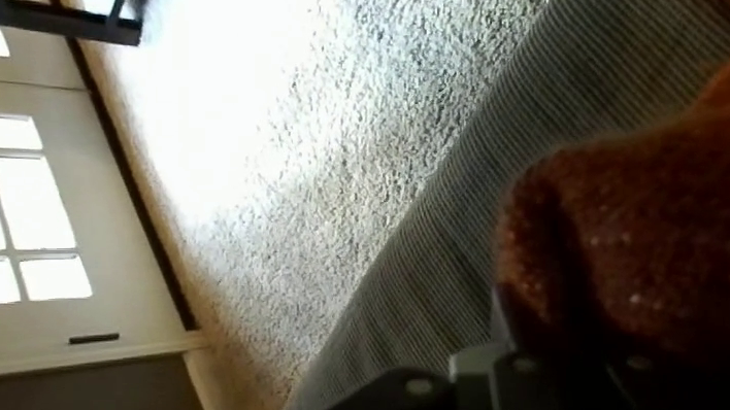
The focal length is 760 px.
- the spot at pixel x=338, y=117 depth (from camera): 1.48 m
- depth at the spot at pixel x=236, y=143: 1.81 m
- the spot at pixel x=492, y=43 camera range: 1.15 m
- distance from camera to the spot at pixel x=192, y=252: 2.02 m
